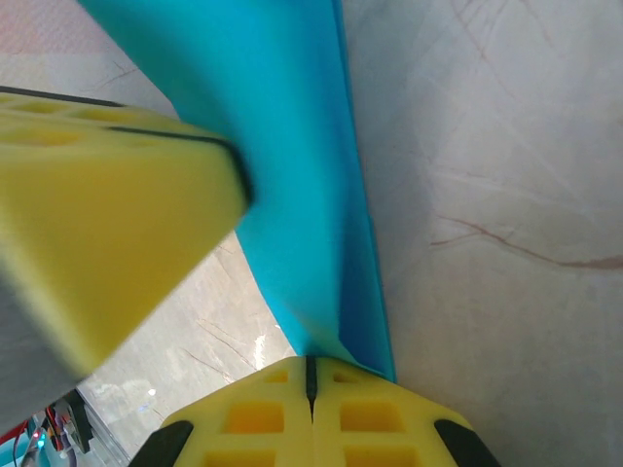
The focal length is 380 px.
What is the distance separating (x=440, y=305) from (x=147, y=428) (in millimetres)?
214

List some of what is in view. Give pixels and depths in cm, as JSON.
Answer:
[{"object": "folded paper", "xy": [282, 146], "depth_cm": 7.6}]

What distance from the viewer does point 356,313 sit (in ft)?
0.262

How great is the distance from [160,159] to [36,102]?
41mm

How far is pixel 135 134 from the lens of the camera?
6.5cm

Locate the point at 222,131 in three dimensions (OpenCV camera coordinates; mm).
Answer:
(-19, -23, 86)

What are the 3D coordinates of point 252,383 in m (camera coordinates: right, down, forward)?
(-0.011, 0.030, 0.076)

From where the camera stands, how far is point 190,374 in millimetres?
150

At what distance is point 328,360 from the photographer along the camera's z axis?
0.086 meters

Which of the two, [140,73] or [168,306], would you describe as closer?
[140,73]

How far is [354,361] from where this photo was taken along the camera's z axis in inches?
3.31

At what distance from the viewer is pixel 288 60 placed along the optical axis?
0.069m

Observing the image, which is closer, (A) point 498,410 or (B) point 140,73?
(A) point 498,410

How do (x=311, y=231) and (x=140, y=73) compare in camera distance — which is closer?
(x=311, y=231)

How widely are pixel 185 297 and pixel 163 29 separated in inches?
3.24

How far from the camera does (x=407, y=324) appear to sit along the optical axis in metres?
0.072

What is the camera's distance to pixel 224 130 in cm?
8.6

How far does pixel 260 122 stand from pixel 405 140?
3.1 centimetres
